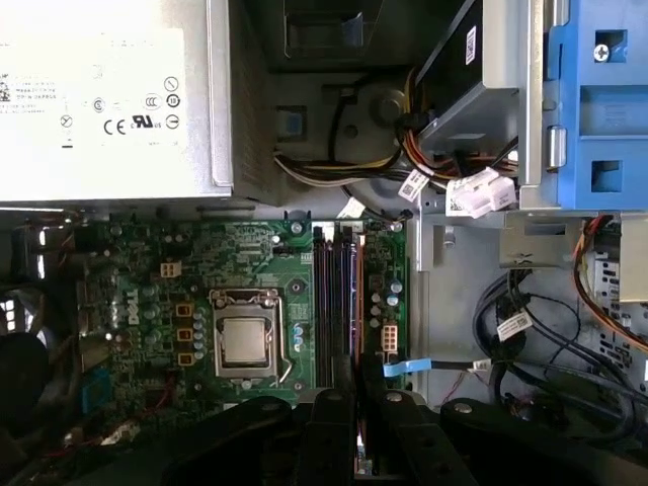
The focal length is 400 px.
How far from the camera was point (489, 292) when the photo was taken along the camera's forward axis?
0.304 meters

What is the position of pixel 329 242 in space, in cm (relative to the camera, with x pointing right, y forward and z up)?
(0.3, 28.4, 0.3)

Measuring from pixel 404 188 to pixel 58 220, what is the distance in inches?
8.55

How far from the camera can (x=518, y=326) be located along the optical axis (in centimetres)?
26.6

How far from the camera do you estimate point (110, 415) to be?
30.2 centimetres

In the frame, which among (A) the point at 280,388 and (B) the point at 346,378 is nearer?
(B) the point at 346,378

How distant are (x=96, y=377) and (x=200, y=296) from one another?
0.095 m

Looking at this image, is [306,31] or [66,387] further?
[66,387]

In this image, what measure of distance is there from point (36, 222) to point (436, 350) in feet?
0.939

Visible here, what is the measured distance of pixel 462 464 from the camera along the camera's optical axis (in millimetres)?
79

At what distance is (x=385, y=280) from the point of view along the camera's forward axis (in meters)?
0.292

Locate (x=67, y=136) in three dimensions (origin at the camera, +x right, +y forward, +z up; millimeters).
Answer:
(-95, 146, 41)

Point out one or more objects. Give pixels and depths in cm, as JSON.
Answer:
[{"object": "motherboard", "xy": [152, 253], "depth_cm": 29.2}]

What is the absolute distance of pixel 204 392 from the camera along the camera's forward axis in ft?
0.984

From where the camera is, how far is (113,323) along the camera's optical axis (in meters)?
0.296

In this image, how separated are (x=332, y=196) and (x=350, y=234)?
3.4 cm

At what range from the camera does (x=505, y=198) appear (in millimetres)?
168

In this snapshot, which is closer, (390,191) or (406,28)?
(406,28)
